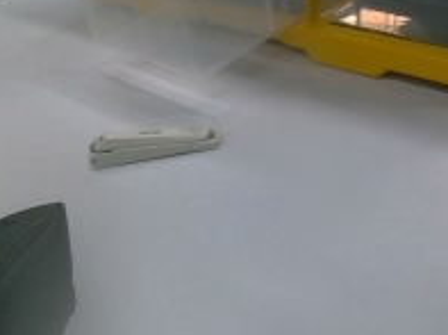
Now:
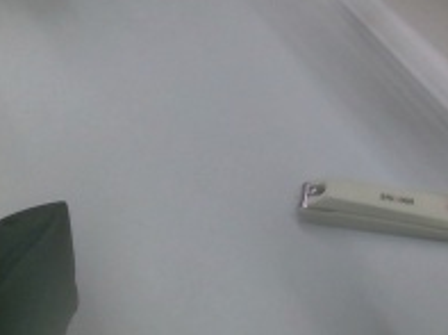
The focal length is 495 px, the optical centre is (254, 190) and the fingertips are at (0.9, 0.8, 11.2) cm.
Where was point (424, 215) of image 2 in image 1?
[168, 136]
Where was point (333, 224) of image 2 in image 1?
[116, 164]
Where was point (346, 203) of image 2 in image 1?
[118, 141]
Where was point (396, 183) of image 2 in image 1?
[147, 128]
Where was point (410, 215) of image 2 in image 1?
[159, 138]
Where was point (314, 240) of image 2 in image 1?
[105, 172]
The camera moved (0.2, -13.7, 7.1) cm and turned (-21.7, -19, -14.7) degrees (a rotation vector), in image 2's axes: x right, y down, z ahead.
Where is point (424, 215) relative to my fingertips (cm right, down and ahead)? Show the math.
Same point in image 1: (168, 136)
Lens distortion: small
With the camera's turn undone = (168, 136) rotated by (21.7, 19, 14.7) degrees = (379, -74)
Parallax in y = -74 - 215 = -289 px
Pixels from centre = -74 - 190 = -264 px
Depth = (focal length * move down - pixels from centre * move ahead) / parallax = (495 * (-13.7) - (-264) * 7.1) / (-289) = (-6781.5 - (-1874.4)) / (-289) = -4907.1 / (-289) = 17.0 cm
Right of the camera = (x - centre x) * depth / focal length = (424 - 254) * 17.0 / 495 = 5.8 cm
Down from the camera = (y - centre y) * depth / focal length = (215 - 190) * 17.0 / 495 = 0.9 cm
Offset = (right, down, depth) - fingertips = (5.8, 0.9, 17.0) - (0.9, 0.8, 11.2) = (4.9, 0.1, 5.8) cm
Between the fingers? no
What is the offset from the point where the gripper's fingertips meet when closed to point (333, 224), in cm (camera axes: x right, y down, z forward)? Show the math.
Same point in image 1: (116, 164)
Lens distortion: small
With the camera's turn undone = (116, 164) rotated by (21.7, 19, 14.7) degrees = (316, -49)
Parallax in y = -49 - 224 = -273 px
Pixels from centre = -49 - 190 = -239 px
Depth = (focal length * move down - pixels from centre * move ahead) / parallax = (495 * (-13.7) - (-239) * 7.1) / (-273) = (-6781.5 - (-1696.9)) / (-273) = -5084.6 / (-273) = 18.6 cm
Right of the camera = (x - centre x) * depth / focal length = (333 - 254) * 18.6 / 495 = 3.0 cm
Down from the camera = (y - centre y) * depth / focal length = (224 - 190) * 18.6 / 495 = 1.3 cm
Offset = (right, down, depth) - fingertips = (3.0, 1.3, 18.6) - (0.9, 0.8, 11.2) = (2.1, 0.5, 7.4) cm
Between the fingers? no
